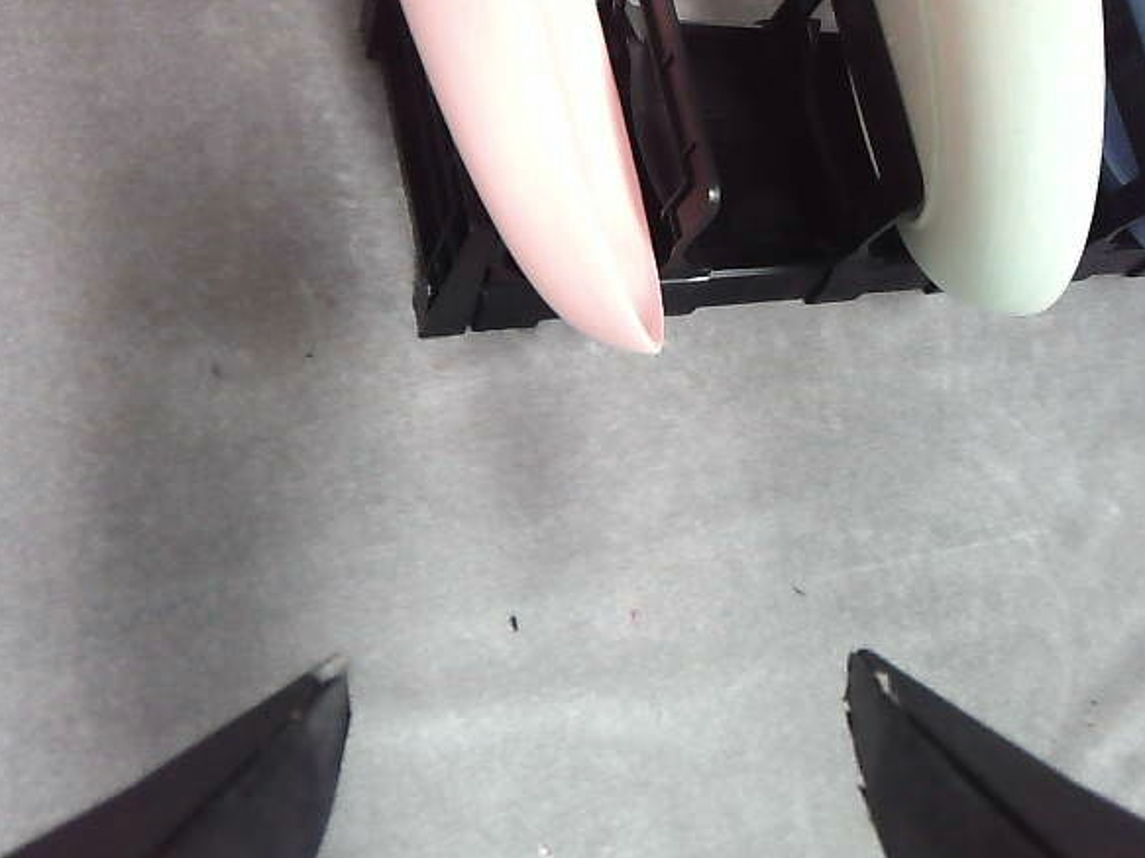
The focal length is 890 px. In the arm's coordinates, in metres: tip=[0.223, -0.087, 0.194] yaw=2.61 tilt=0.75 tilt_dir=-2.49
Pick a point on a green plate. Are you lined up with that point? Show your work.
Green plate: at (1000, 134)
Spot straight below the gripper: (425, 732)
Offset right in the image ≈ 0.120 m
Offset up in the image ≈ 0.144 m
Image right, in the arm's axes = (cos(yaw), sin(yaw)) = (cos(2.61), sin(2.61)) = (-0.862, 0.507)
Image up, in the arm's axes = (-sin(yaw), cos(yaw)) = (-0.507, -0.862)
Move = offset right · image right + offset up · image up = 0.120 · (-0.862, 0.507) + 0.144 · (-0.507, -0.862) = (-0.176, -0.063) m
Target = tip + move = (0.223, -0.087) + (-0.176, -0.063) = (0.047, -0.150) m
Length of the move = √((-0.176)² + (-0.063)²) = 0.187 m
Lined up (within 0.02 m)? 0.187 ≥ 0.02, so no
